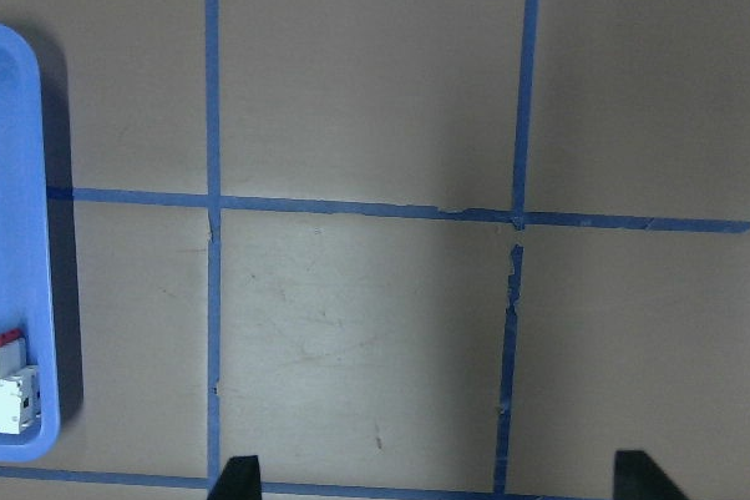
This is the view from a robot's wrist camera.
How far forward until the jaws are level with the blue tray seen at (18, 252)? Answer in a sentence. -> Along the tool axis, the blue tray sits beyond the tool tip by 30.2 centimeters.
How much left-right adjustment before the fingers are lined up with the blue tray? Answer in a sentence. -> The sideways correction needed to align the end effector with the blue tray is 31.0 centimeters to the left.
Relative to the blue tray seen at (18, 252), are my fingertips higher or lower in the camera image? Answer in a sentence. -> The fingertips are lower in the camera image.
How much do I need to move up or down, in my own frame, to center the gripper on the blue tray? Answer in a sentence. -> The gripper-frame vertical offset from the gripper line to the blue tray comes out to 2.8 centimeters up.
